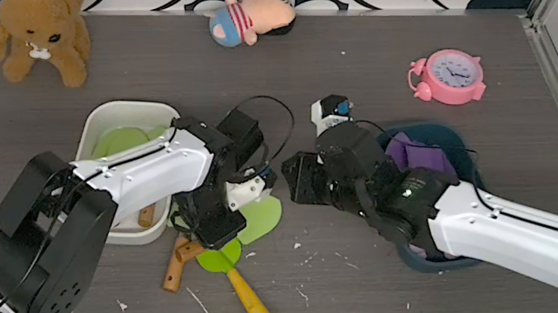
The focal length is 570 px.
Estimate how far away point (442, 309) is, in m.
0.85
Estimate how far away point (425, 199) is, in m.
0.61
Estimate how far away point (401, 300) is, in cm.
85.8
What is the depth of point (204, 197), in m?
0.63
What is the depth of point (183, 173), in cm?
59.1
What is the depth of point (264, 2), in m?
1.14
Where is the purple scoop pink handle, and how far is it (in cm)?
(402, 153), 95.7 cm
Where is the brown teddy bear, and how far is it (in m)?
(40, 20), 0.971 m
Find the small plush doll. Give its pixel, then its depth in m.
(264, 10), 1.134 m
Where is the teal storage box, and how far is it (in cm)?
(465, 164), 95.8 cm
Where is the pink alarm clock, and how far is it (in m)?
(448, 75), 1.097 m
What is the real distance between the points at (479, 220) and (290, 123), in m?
0.28
